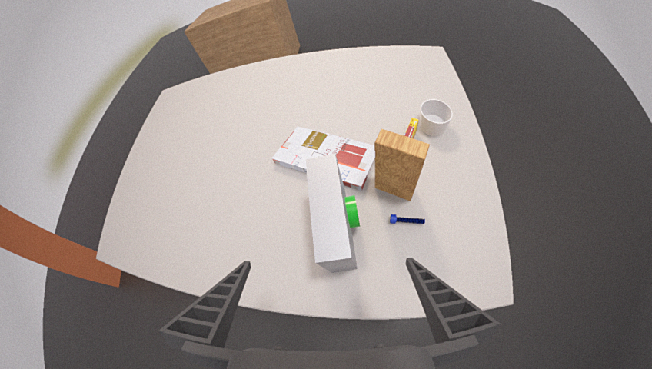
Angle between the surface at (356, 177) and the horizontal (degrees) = 11
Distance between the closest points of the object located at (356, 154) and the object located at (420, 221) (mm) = 55
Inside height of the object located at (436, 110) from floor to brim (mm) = 33
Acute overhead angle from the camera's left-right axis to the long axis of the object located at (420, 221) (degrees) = 10
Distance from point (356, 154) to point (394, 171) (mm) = 99
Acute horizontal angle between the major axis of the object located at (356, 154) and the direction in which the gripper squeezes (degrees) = 25
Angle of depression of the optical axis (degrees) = 61
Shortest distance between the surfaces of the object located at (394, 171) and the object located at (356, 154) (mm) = 16
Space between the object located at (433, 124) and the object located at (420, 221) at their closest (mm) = 144
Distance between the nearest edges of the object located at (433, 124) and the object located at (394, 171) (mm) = 100
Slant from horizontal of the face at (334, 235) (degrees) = 0
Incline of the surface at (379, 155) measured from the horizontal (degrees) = 90
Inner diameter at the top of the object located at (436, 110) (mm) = 50
